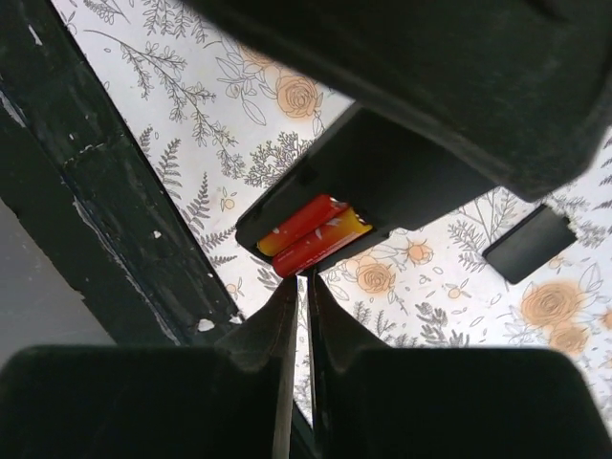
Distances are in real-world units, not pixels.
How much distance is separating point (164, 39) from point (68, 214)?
15.3 cm

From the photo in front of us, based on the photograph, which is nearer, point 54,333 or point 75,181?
point 75,181

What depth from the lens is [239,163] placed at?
26.2 centimetres

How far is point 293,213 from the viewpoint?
0.370 feet

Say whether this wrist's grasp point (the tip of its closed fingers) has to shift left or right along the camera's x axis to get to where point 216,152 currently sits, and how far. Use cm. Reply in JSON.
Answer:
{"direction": "left", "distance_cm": 6.1}

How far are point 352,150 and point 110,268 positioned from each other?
0.929 ft

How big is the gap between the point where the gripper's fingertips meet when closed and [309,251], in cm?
3.2

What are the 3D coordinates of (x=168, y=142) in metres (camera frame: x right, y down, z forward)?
(-0.095, -0.063, 0.258)

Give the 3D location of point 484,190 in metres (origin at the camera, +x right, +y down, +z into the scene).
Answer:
(0.040, -0.010, 0.083)

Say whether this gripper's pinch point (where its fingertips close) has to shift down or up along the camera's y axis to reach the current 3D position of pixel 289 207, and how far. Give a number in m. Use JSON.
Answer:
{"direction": "up", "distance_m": 0.027}

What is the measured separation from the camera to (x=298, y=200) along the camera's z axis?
10.5cm

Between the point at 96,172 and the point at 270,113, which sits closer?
the point at 270,113

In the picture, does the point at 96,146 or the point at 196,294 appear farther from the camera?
the point at 196,294

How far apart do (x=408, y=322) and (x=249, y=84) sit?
21.9 cm

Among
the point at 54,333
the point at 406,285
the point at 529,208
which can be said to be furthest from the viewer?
the point at 54,333

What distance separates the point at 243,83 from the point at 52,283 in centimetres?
23.5

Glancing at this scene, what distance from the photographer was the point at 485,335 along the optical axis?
31.1 cm

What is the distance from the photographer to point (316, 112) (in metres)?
0.24

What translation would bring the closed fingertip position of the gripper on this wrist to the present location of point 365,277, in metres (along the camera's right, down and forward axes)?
(0.048, 0.015, 0.145)

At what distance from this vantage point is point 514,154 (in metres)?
0.07

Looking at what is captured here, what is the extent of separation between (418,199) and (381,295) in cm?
22.3

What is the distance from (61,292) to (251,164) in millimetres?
205

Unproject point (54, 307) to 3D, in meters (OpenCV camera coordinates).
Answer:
(-0.221, 0.065, 0.326)

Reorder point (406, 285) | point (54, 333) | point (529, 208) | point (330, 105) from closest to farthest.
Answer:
point (330, 105), point (529, 208), point (406, 285), point (54, 333)

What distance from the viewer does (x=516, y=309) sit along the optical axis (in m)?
0.30

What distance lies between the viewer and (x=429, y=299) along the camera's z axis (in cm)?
29.9

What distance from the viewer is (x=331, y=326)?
94mm
